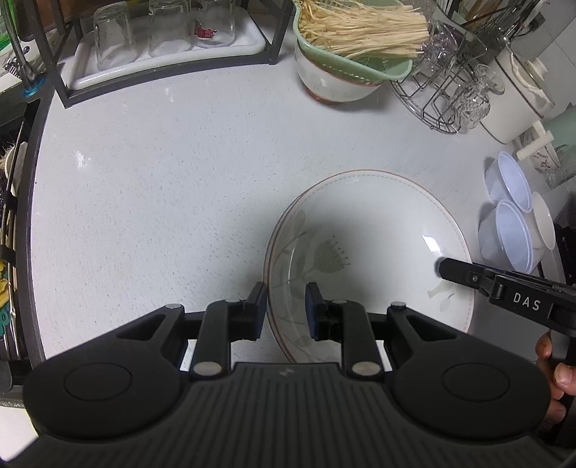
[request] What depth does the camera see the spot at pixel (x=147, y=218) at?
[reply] 0.216 meters
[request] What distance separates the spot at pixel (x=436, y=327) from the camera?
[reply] 0.079 meters
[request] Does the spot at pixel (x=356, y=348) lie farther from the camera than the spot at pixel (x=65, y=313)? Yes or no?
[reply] No
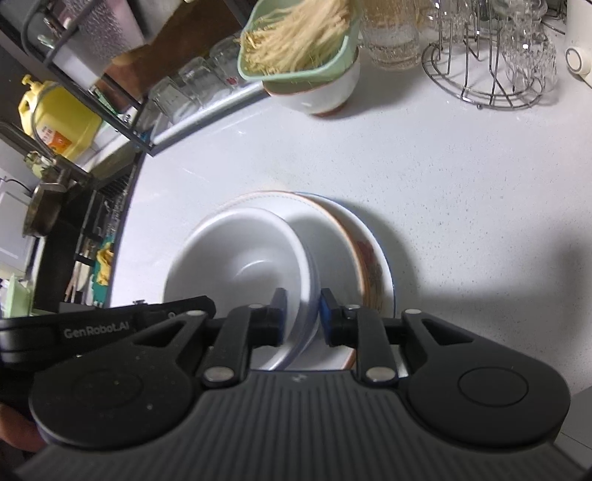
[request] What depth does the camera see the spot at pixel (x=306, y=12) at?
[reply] 0.188 meters
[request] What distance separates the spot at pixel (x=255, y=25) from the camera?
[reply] 0.247 meters
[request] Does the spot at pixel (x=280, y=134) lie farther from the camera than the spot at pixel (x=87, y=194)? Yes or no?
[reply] No
